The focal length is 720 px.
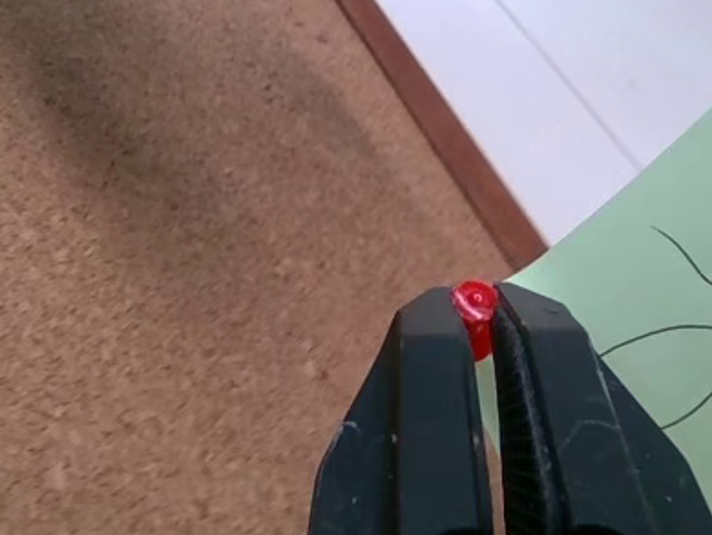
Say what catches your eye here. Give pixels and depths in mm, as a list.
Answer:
- red pushpin (475, 304): 92 mm

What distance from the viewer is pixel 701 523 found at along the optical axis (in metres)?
0.060

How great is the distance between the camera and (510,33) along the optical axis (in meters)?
0.357

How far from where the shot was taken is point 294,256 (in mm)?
206

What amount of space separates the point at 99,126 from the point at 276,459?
0.113 metres

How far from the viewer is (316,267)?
20.6 cm

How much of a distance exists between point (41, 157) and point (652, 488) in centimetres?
18.5

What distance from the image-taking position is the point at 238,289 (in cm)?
19.4

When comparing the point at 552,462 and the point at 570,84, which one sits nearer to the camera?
the point at 552,462

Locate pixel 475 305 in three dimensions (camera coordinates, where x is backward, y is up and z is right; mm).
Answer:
(-92, -5, 15)

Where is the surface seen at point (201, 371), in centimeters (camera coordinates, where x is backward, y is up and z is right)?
(-17.5, -2.5, -3.7)

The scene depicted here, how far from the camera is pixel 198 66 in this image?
0.802 feet

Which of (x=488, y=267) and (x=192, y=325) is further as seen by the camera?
(x=488, y=267)

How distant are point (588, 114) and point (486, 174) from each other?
0.107m

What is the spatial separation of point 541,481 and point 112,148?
0.179 metres

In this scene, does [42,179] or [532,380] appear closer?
[532,380]

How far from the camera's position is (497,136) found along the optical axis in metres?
0.299

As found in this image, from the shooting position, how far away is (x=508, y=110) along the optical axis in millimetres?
314
